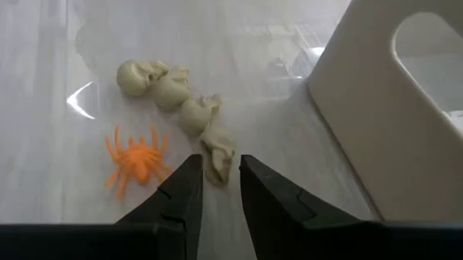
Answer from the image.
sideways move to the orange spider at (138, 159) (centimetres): left by 3.6
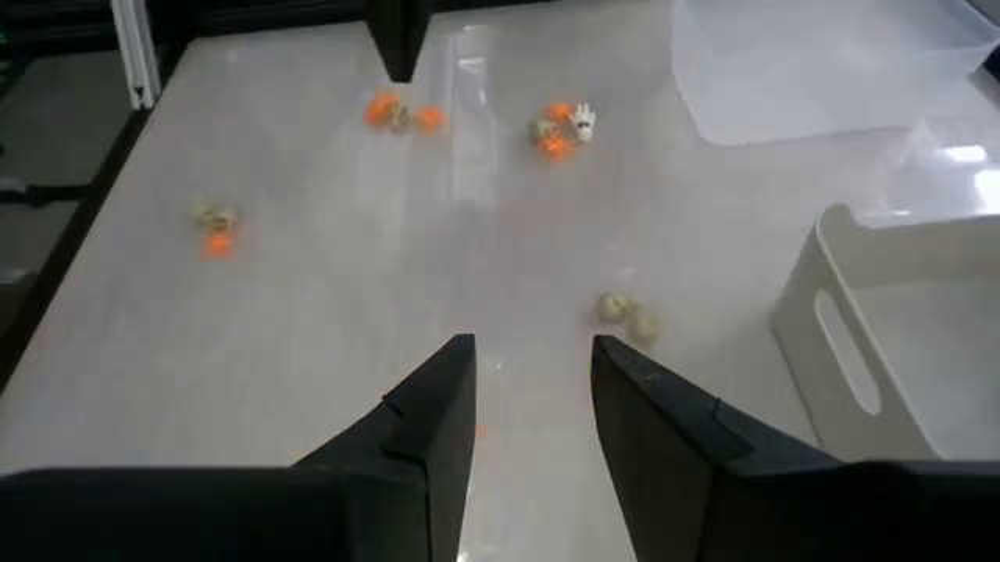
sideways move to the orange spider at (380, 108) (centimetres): left by 11.5
